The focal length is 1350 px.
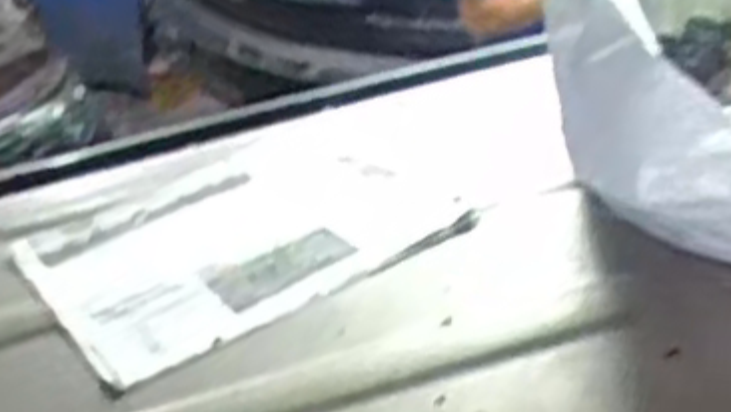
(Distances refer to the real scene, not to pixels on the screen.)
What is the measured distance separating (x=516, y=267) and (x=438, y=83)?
42.7cm

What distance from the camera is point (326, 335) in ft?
3.387

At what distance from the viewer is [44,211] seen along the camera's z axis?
52.58 inches

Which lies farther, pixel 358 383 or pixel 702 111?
pixel 358 383

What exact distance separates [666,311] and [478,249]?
0.593ft

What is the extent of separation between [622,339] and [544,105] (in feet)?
1.322

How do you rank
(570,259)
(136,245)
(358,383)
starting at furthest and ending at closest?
(136,245)
(570,259)
(358,383)

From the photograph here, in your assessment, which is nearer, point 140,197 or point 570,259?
point 570,259

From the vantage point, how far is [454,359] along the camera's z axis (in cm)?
99.6

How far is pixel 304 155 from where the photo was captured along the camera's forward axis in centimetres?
129.5

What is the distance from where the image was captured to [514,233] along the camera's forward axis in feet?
3.663

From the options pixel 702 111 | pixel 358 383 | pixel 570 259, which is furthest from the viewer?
pixel 570 259

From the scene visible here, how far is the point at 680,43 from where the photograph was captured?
1074 mm

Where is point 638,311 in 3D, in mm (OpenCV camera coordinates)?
(199, 77, 973)

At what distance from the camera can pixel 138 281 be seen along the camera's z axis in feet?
3.797

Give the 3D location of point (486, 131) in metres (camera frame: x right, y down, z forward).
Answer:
(0.115, -0.071, 1.279)

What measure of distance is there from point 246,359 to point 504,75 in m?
0.542

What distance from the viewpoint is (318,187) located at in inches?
47.96

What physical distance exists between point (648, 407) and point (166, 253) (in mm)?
475

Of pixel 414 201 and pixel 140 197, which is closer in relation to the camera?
pixel 414 201

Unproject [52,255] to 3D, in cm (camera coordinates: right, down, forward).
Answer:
(-27.1, 4.2, 122.6)

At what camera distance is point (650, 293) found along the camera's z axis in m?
0.993

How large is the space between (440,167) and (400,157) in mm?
65
